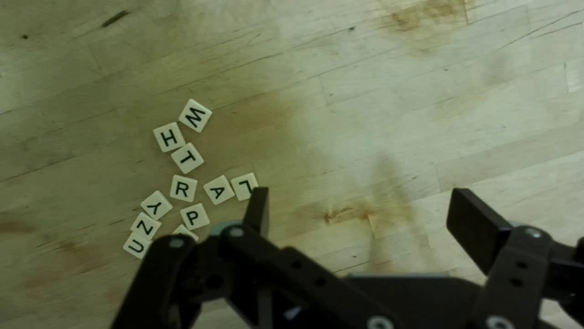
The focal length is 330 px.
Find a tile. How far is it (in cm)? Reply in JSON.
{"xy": [167, 133], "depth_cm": 25.1}
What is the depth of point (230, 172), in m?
0.263
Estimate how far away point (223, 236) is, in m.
0.113
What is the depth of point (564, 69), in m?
0.240
